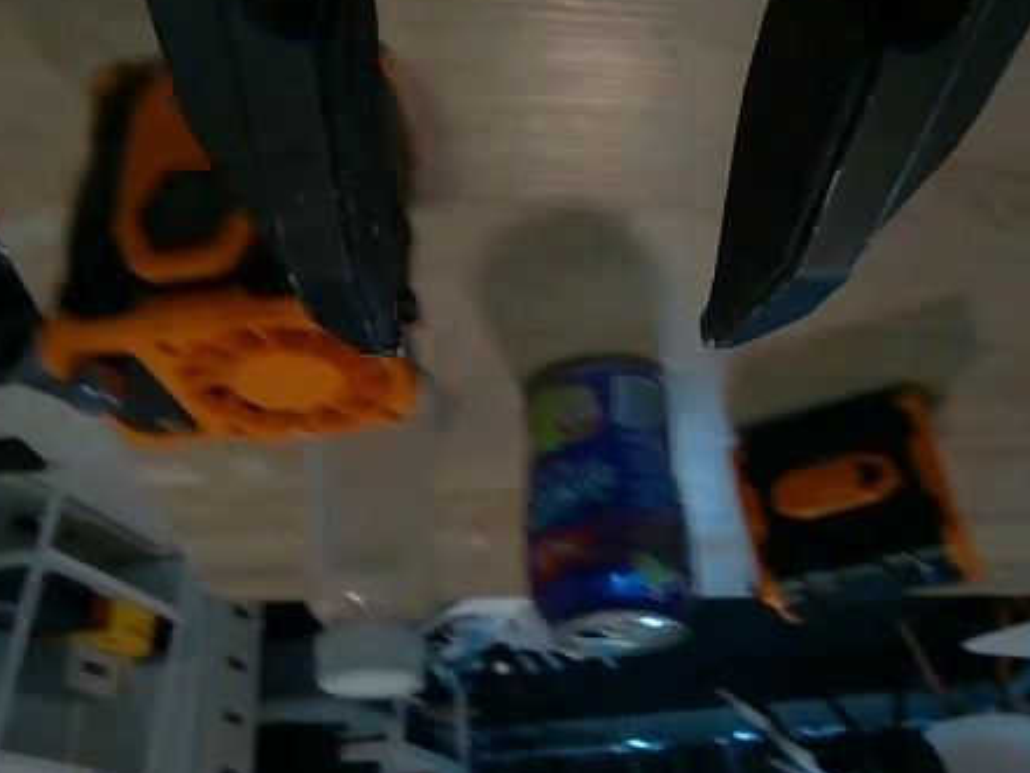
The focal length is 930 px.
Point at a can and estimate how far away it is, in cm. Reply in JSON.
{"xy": [603, 514], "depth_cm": 27.2}
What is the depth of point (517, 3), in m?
0.19
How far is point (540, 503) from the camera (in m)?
0.29
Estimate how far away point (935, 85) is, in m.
0.07
